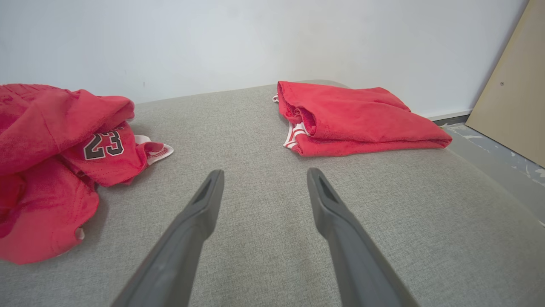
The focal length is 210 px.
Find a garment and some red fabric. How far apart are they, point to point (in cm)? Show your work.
Garment: pixel (70, 146), depth ≈ 18.3 cm
Red fabric: pixel (358, 120), depth ≈ 26.7 cm
Difference across the image ≈ 29.5 cm
Depth difference = 26.7 − 18.3 = 8.4 cm
Straight-line distance = √(difference across the image² + depth difference²) = √(29.5² + 8.4²) = 30.7 cm
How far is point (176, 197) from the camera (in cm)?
20.9
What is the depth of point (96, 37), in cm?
47.2
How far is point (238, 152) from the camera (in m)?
0.26
